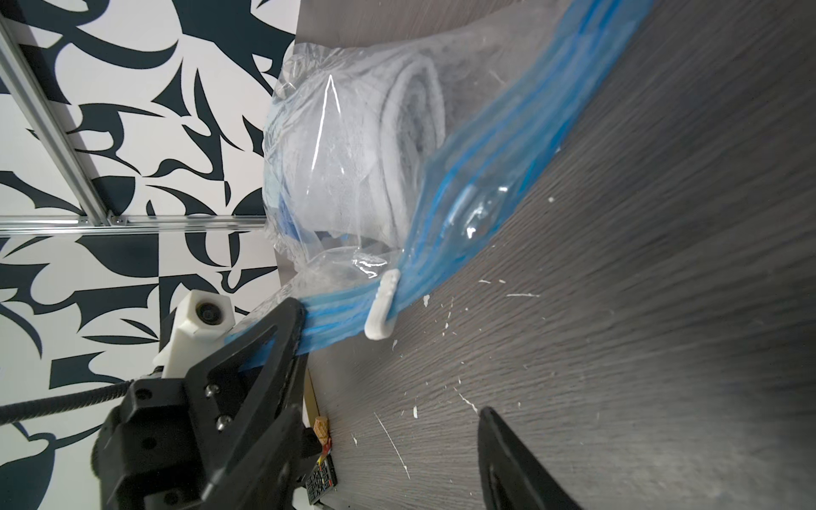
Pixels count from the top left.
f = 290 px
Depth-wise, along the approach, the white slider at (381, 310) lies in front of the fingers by 38 mm.
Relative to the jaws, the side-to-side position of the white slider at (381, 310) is 10 mm left.
